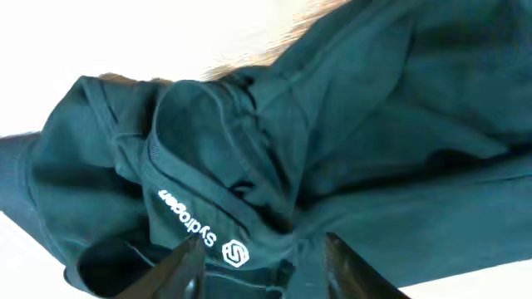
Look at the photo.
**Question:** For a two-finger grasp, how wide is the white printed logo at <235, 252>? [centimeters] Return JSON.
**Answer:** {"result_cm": 1.7}

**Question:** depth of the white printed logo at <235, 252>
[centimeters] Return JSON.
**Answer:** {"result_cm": 17.4}

